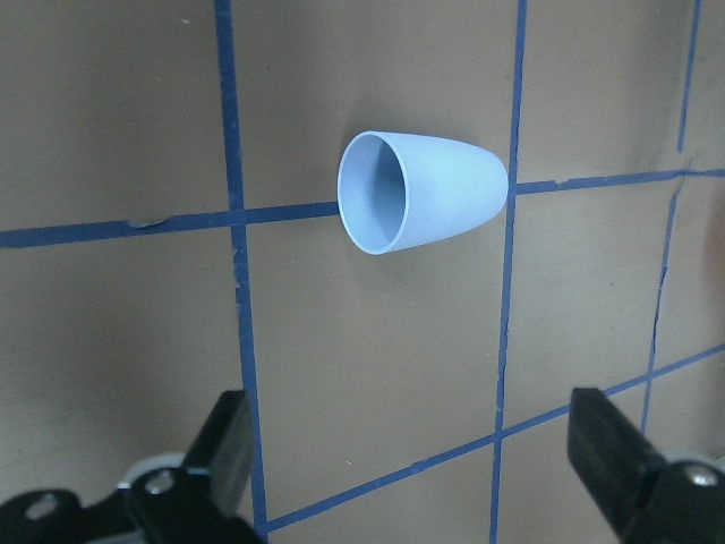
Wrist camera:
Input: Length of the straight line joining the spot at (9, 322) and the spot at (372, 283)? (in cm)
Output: About 23.0 cm
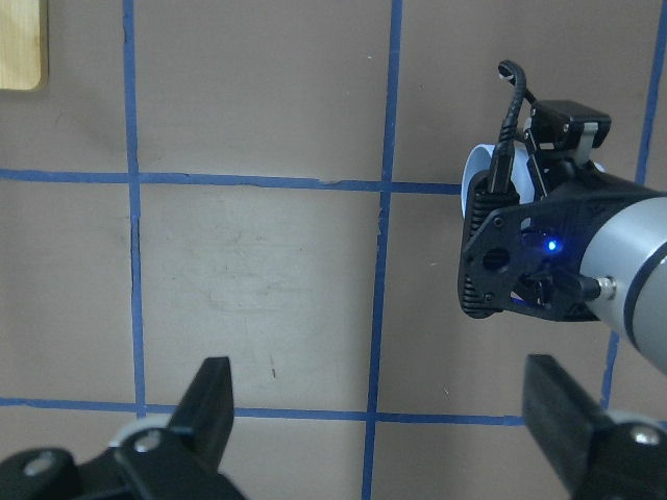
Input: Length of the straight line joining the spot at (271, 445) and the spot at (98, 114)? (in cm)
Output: About 36.9 cm
